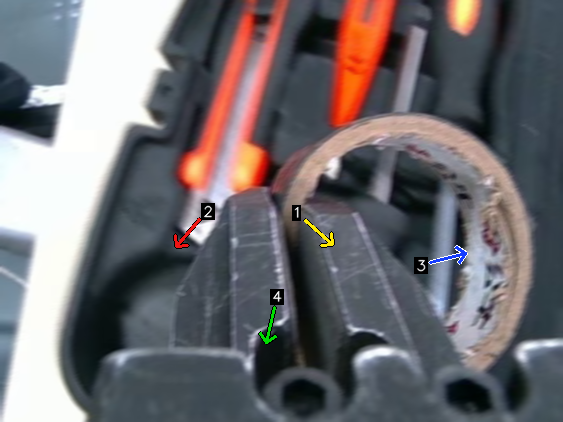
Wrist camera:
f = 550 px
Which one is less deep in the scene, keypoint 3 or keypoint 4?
keypoint 4
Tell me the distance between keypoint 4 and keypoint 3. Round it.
8 centimetres
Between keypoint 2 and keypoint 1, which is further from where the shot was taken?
keypoint 2
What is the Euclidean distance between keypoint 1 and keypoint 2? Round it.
13 centimetres
